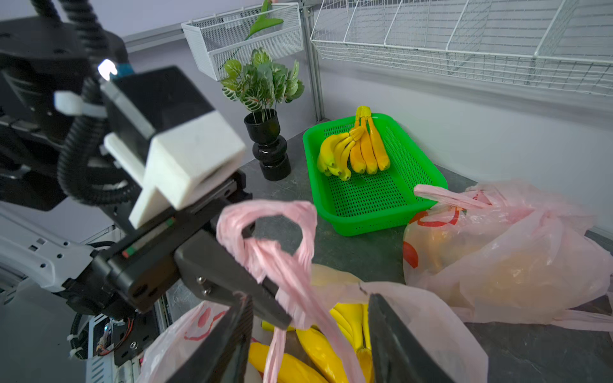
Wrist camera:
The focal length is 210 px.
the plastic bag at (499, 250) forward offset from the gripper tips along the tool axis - 6 inches
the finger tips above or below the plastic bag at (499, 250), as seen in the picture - below
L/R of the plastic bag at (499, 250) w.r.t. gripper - right
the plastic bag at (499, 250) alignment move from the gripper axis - 9 inches right, 4 inches down
